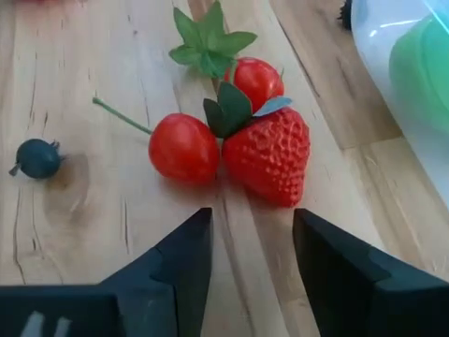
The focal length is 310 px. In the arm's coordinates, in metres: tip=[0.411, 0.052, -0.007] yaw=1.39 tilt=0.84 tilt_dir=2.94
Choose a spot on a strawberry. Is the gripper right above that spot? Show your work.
Strawberry: at (271, 155)
Where the gripper would land: (254, 226)
Offset right in the picture ~ 0.004 m
Offset up in the picture ~ 0.018 m
Picture right, in the arm's axes = (cos(yaw), sin(yaw)) = (cos(1.39), sin(1.39)) = (0.180, 0.984)
Picture up, in the arm's axes = (-sin(yaw), cos(yaw)) = (-0.984, 0.180)
Move = offset right * picture right + offset up * picture up = 0.004 * (0.180, 0.984) + 0.018 * (-0.984, 0.180) = (-0.017, 0.007) m
Goal = tip + move = (0.411, 0.052) + (-0.017, 0.007) = (0.394, 0.059) m
Length of the move = sqrt((-0.017)**2 + 0.007**2) = 0.018 m
Lined up (within 0.02 m)? 0.018 < 0.02, so yes
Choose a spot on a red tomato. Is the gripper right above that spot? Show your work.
Red tomato: at (183, 148)
Where the gripper would land: (254, 226)
Offset right in the picture ~ -0.025 m
Offset up in the picture ~ 0.020 m
Picture right, in the arm's axes = (cos(yaw), sin(yaw)) = (cos(1.39), sin(1.39)) = (0.180, 0.984)
Picture up, in the arm's axes = (-sin(yaw), cos(yaw)) = (-0.984, 0.180)
Move = offset right * picture right + offset up * picture up = -0.025 * (0.180, 0.984) + 0.020 * (-0.984, 0.180) = (-0.024, -0.021) m
Goal = tip + move = (0.411, 0.052) + (-0.024, -0.021) = (0.387, 0.031) m
Length of the move = sqrt((-0.024)**2 + (-0.021)**2) = 0.032 m
Lined up (within 0.02 m)? 0.032 >= 0.02, so no
